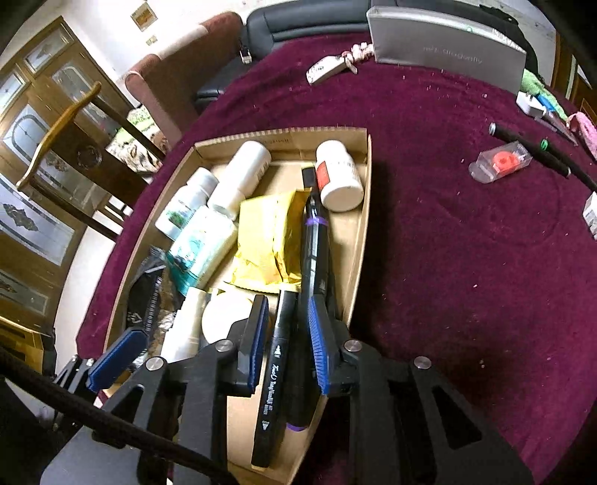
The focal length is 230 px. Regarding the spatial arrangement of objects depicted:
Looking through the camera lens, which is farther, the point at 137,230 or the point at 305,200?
the point at 137,230

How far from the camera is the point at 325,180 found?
0.165m

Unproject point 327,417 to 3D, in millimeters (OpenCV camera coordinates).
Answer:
(28, 118, 123)

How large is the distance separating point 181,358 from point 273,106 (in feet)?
1.087

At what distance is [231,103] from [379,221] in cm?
31.4

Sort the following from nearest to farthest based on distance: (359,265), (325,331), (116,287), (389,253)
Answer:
(325,331) → (359,265) → (389,253) → (116,287)

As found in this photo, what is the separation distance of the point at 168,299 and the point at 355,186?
0.177 meters

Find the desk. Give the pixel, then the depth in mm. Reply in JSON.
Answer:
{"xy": [466, 261], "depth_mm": 137}

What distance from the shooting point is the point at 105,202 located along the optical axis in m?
1.074

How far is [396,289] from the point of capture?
14.9 centimetres

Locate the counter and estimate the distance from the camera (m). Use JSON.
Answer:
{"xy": [466, 243], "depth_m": 0.143}

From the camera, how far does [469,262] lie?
0.136 m

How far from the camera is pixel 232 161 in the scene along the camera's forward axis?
0.686 ft

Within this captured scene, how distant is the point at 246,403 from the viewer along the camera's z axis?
0.140 metres

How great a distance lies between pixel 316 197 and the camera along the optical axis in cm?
17.5

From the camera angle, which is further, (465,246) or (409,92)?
(409,92)

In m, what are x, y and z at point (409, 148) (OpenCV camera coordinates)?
(0.125, -0.098, 0.196)

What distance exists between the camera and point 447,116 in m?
0.198

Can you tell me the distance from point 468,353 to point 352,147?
0.192 meters
